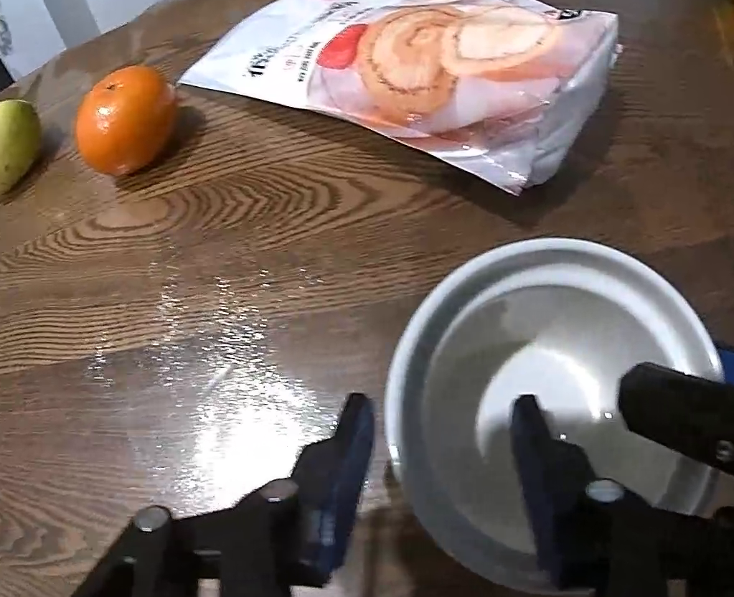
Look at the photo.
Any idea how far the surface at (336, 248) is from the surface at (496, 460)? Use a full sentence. distance from the surface at (336, 248) to the surface at (496, 460) is roughly 0.105 meters
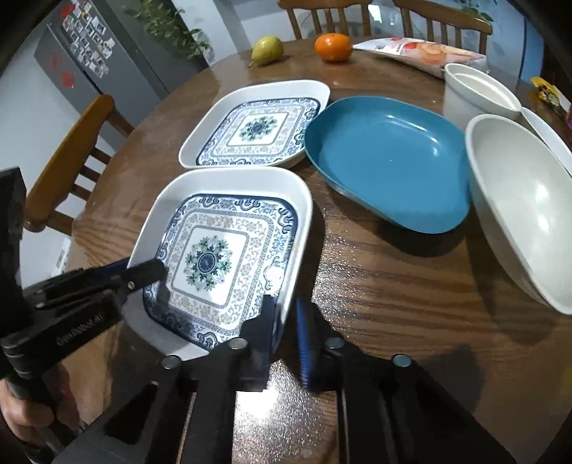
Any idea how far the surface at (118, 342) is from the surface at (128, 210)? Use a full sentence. distance from the surface at (118, 342) to the surface at (128, 210) is roughly 0.162 meters
